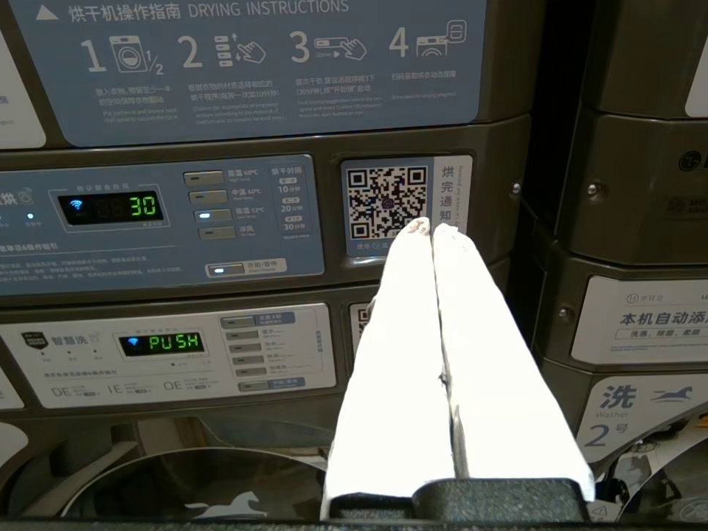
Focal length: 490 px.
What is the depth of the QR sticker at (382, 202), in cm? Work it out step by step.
Real size ≈ 6.1 cm
Edge pixels: (349, 203), (426, 201)
Size in the image = √((426 - 349)² + (203 - 201)²) = 77 px
Depth = focal length · real size / size in the image = 490 · 6.1 / 77 = 38.8 cm
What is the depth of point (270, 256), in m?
0.391
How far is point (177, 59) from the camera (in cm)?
30.7
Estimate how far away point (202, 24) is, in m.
0.298
